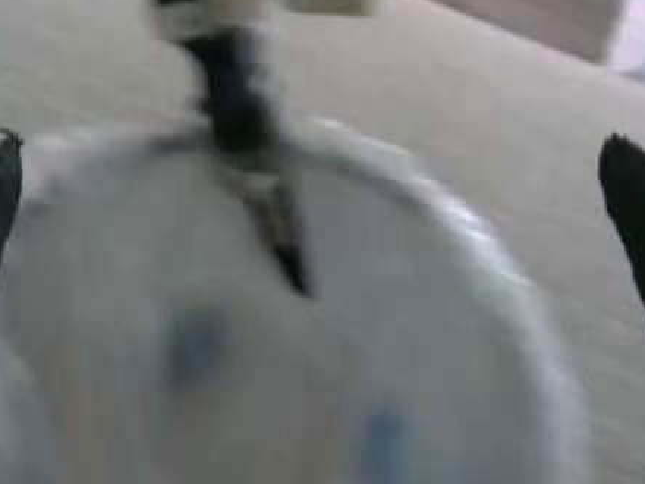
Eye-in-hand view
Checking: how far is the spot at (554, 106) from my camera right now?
1.982 m.
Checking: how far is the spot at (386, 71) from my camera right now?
1.612 m.
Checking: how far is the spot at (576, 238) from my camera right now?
1.430 m.
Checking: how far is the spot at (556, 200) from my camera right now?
1.555 m.
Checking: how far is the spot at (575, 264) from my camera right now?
1.334 m.
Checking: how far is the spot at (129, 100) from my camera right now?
1.216 m.
